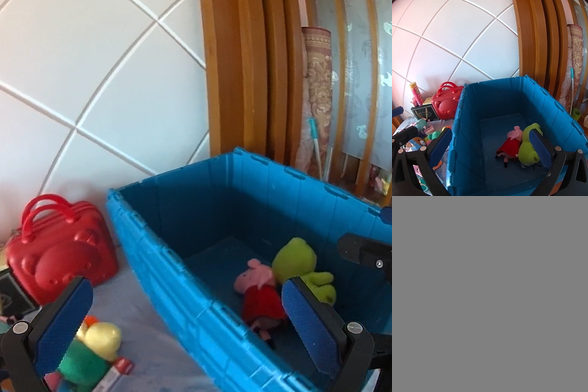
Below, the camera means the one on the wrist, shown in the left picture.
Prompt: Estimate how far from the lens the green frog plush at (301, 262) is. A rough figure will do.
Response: 477 millimeters.

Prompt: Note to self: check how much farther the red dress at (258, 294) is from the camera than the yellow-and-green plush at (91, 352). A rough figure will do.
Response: 120 millimeters.

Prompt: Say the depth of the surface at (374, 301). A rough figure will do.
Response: 371 millimeters.

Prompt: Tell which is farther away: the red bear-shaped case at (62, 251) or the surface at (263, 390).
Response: The red bear-shaped case at (62, 251).

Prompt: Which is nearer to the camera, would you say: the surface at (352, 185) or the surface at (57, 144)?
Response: The surface at (57, 144).

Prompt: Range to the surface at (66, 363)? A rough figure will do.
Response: 313 millimeters.

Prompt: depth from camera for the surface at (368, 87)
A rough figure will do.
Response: 950 millimeters.

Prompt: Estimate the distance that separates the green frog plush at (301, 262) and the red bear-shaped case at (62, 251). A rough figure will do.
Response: 575 millimeters.

